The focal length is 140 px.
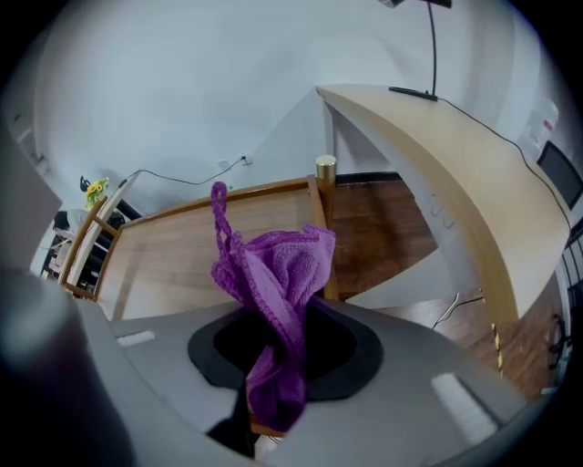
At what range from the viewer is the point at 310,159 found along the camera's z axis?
2.930 ft

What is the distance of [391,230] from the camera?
786mm

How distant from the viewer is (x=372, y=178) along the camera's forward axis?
3.157ft

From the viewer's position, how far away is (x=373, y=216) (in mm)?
859

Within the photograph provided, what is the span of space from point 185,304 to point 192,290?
2.1 centimetres

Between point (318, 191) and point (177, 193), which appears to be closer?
point (318, 191)

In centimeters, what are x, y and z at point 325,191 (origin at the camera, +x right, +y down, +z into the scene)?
(4.2, -4.6, 16.6)

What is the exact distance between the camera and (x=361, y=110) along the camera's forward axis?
0.523ft

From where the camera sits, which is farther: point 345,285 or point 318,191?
point 345,285

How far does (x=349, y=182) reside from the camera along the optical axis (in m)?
1.022

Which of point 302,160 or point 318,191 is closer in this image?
point 318,191

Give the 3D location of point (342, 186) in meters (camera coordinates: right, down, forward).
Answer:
(0.403, -0.340, 1.043)

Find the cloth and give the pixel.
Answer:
(277, 274)

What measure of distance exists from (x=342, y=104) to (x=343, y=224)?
0.738 meters

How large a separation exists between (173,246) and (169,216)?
9.2cm

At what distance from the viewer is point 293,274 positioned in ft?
0.298

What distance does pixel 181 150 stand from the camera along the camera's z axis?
0.804 m

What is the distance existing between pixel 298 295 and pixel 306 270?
0.018 m
